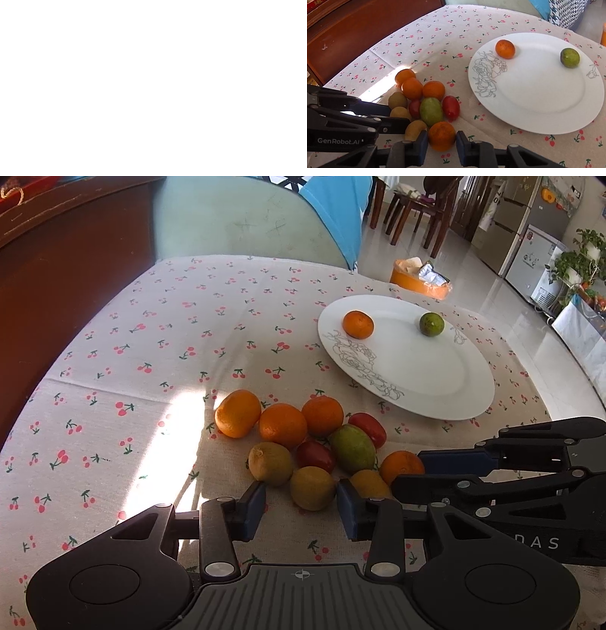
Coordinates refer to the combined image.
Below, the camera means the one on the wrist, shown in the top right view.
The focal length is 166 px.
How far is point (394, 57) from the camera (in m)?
0.323
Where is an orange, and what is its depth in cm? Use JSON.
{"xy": [441, 135], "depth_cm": 13.9}
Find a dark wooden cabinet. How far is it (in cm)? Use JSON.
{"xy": [365, 12], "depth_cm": 34.8}
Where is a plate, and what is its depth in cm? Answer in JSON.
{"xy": [555, 112], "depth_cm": 15.7}
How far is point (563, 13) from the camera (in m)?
0.423
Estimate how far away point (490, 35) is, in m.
0.306
